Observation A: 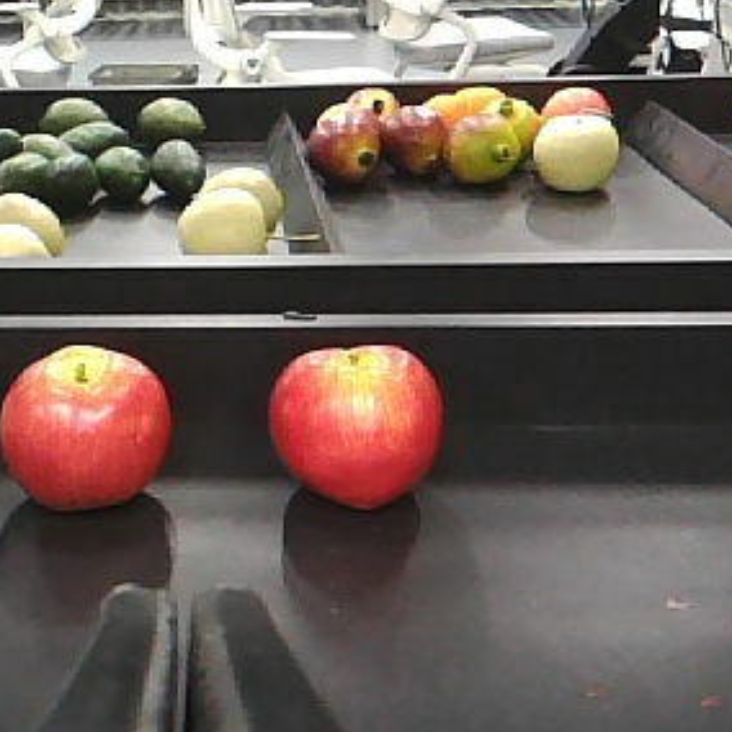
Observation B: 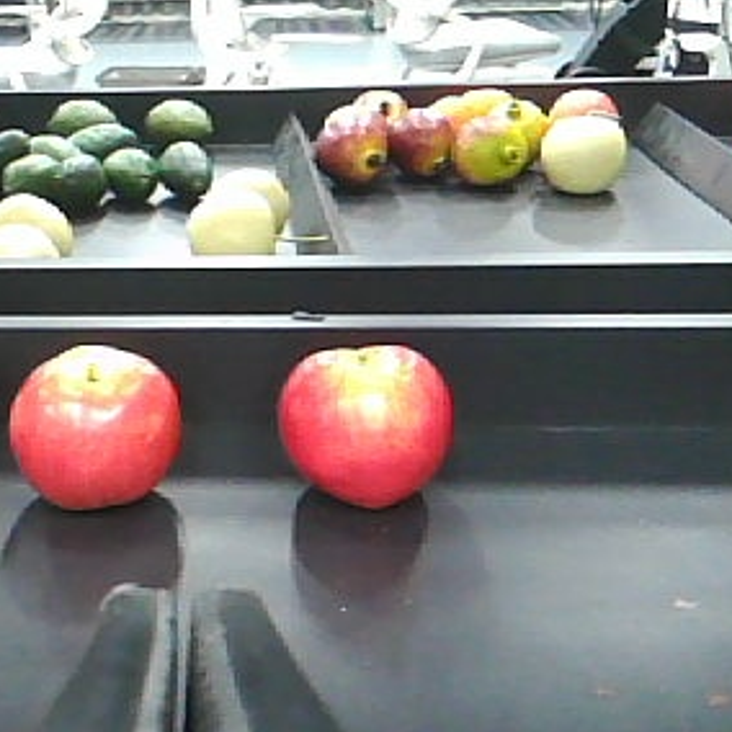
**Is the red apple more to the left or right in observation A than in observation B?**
right

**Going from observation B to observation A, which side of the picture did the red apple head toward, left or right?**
right

